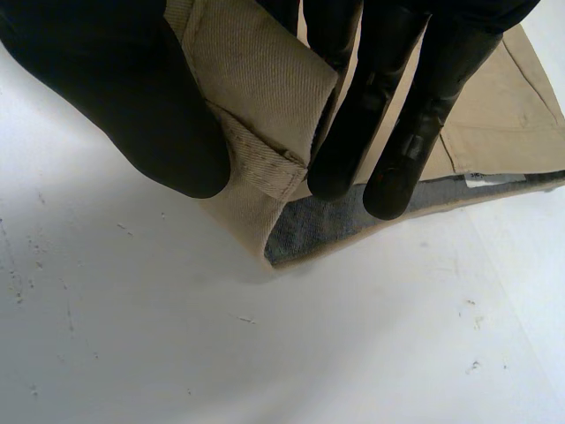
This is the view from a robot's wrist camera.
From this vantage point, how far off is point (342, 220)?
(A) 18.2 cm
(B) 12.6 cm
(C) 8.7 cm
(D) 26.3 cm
A
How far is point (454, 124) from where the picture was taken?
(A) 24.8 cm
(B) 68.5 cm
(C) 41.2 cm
A
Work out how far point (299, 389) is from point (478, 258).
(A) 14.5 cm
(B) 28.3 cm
A
